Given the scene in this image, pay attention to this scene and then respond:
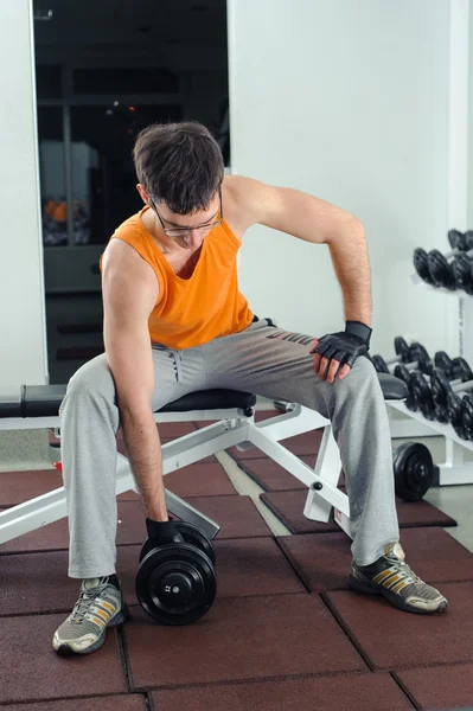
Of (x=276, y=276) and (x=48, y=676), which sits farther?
(x=276, y=276)

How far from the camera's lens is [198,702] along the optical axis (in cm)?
155

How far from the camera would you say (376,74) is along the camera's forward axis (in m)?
3.85

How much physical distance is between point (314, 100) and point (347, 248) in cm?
194

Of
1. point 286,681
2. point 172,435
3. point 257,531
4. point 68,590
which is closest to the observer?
point 286,681

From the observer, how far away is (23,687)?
1605 millimetres

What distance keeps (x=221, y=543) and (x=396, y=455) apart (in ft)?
1.97

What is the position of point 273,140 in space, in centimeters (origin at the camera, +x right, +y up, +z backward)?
(15, 88, -383)

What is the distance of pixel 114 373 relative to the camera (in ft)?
6.04

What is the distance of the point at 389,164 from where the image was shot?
3.92m

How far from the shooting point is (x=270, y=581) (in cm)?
207

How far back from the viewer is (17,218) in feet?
12.0

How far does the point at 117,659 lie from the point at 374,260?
2.56 metres

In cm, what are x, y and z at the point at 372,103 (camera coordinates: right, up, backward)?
(56, 104, -387)

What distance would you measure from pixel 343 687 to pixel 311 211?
0.99 m

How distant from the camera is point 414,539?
7.64 feet

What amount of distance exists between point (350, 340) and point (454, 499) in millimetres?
882

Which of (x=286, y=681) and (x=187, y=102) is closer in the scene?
(x=286, y=681)

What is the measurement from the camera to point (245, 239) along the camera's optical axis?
3873mm

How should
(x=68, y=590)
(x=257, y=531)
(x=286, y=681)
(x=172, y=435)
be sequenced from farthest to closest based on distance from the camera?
(x=172, y=435), (x=257, y=531), (x=68, y=590), (x=286, y=681)

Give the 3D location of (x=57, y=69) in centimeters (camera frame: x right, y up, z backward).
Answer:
(-70, 113, -368)

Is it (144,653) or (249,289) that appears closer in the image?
(144,653)

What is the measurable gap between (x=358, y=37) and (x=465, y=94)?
1.81 feet
